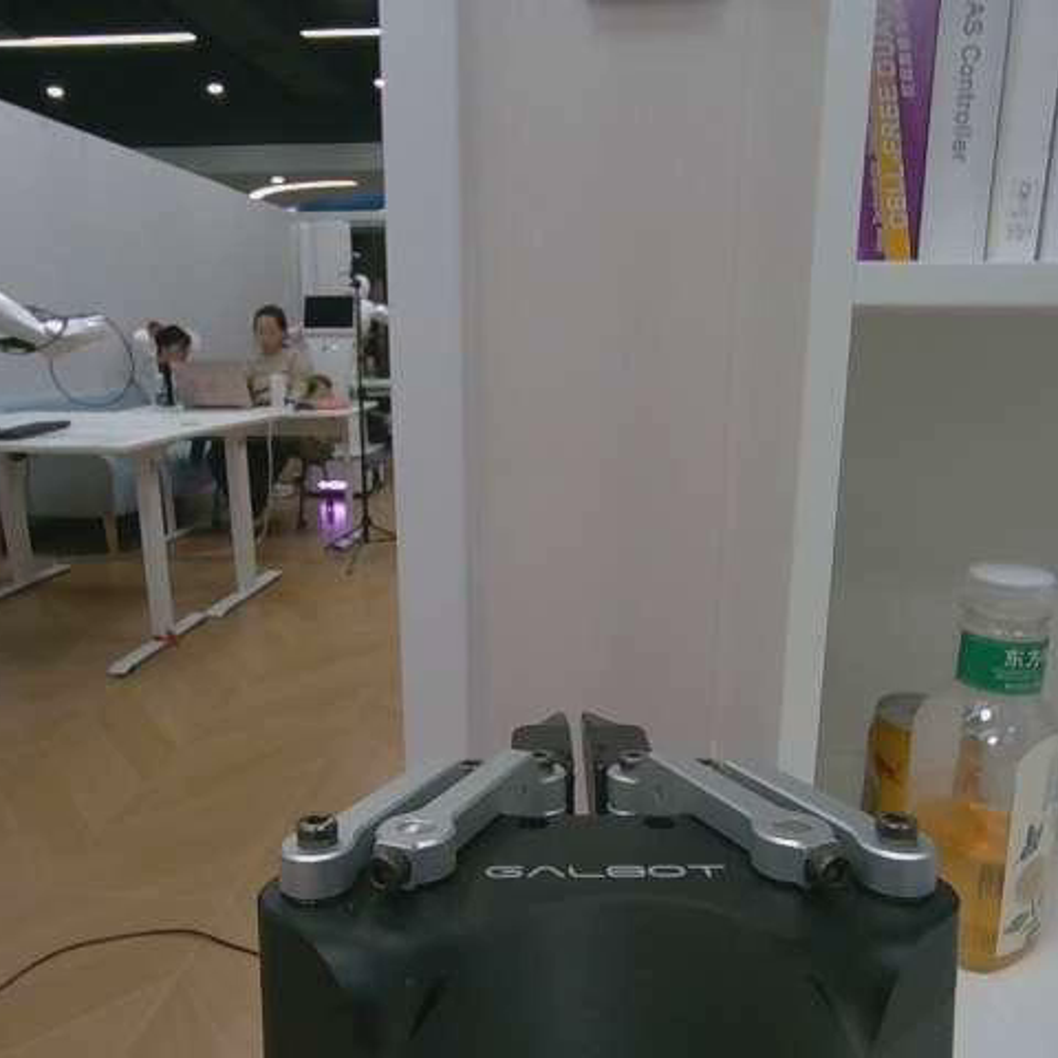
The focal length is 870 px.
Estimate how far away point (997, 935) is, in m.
0.427
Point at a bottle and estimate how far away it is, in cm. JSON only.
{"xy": [986, 737], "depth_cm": 41.8}
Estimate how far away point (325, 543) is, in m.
4.149
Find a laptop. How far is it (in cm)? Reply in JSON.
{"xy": [203, 384], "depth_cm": 393.5}
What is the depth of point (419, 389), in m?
0.636
